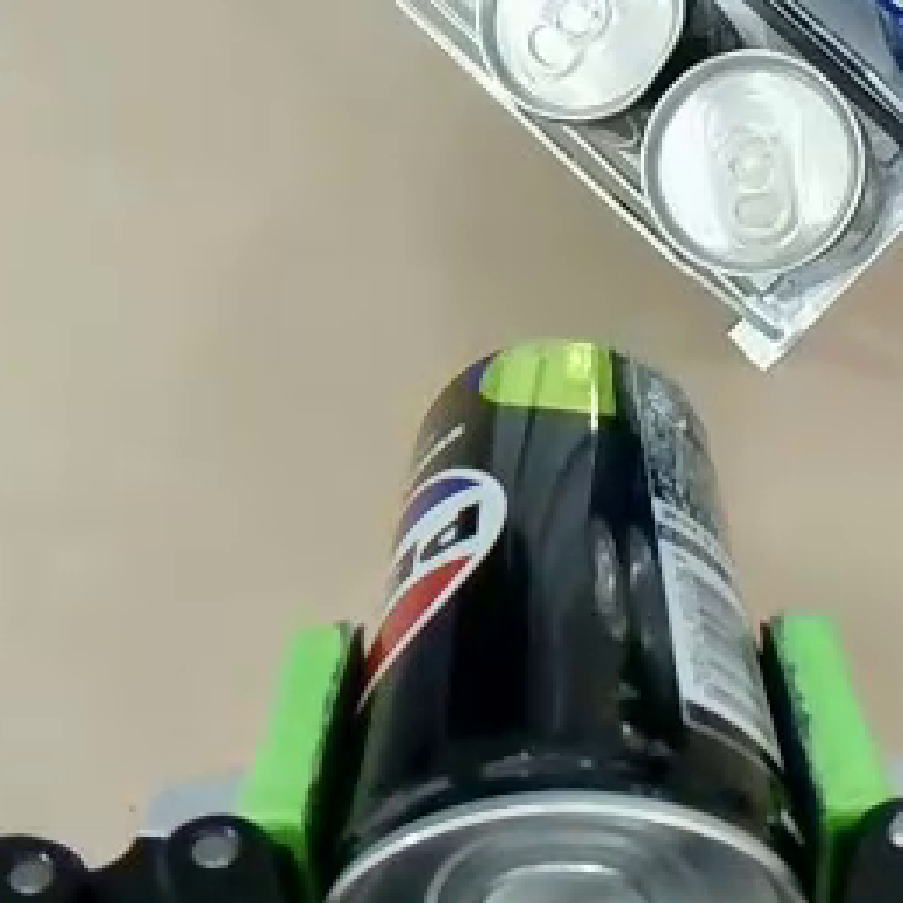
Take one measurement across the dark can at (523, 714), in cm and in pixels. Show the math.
Real span ≈ 4.3 cm
Endpoints: (362, 714), (771, 714)
Apparent span = 771 - 362 = 409 px
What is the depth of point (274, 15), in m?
0.46
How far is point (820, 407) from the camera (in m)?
0.40
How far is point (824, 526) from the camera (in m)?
0.40
